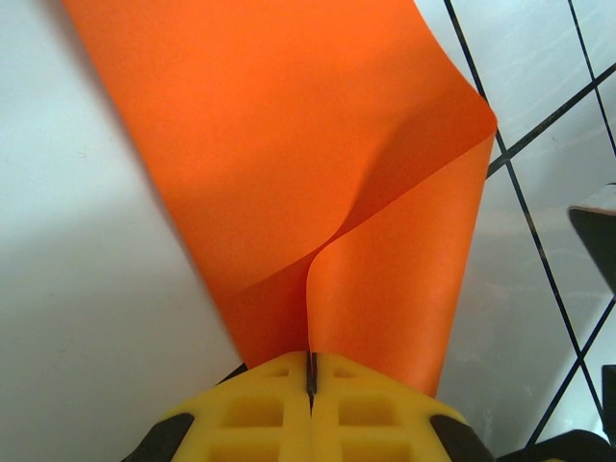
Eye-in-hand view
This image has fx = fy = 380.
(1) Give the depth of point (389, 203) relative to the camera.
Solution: Approximately 10.9 cm.
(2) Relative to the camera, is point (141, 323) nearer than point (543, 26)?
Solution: yep
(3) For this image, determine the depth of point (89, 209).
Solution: The camera is 7.5 cm from point (89, 209).
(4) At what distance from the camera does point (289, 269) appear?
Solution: About 9.4 cm from the camera.
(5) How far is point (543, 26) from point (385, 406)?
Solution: Estimated: 19.1 cm.
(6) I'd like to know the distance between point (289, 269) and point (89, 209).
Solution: Looks like 4.5 cm.
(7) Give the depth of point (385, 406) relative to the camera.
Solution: Point (385, 406) sits about 7.0 cm away.
